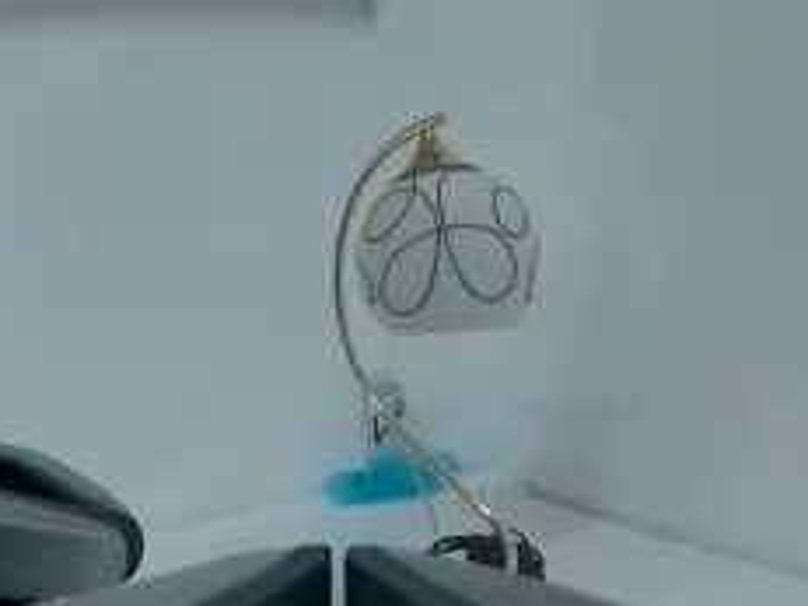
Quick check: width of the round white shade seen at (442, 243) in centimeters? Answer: Around 12.0 cm across.
